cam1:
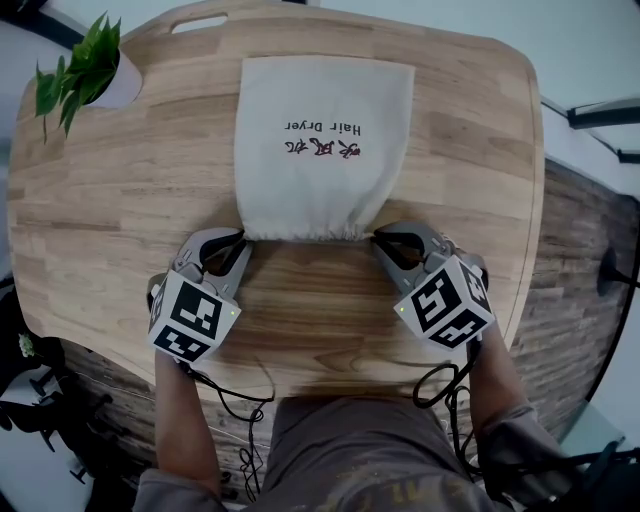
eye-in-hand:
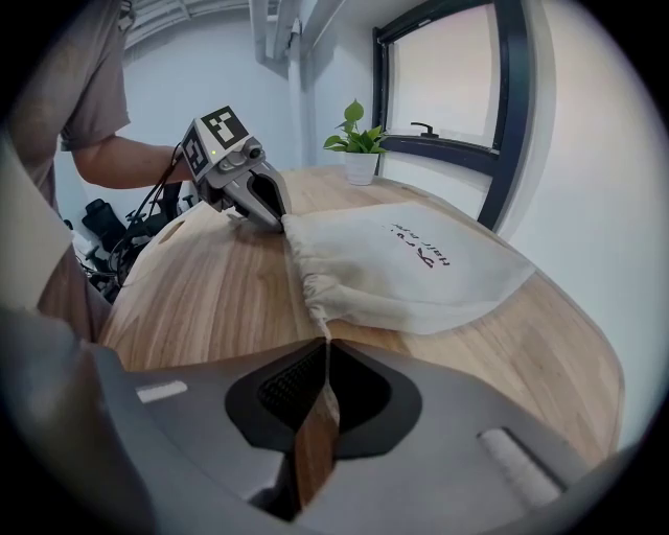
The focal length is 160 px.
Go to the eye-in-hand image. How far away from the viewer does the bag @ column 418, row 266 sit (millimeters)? 151 millimeters
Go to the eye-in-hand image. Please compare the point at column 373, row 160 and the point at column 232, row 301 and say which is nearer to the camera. the point at column 232, row 301
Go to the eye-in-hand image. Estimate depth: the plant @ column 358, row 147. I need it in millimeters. 386 millimeters
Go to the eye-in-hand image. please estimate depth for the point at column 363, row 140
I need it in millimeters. 373 millimeters
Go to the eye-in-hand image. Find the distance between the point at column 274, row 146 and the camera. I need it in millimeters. 1475 millimeters
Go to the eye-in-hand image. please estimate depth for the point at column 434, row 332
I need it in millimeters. 116 millimeters
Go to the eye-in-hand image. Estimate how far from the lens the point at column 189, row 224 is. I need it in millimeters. 304 millimeters
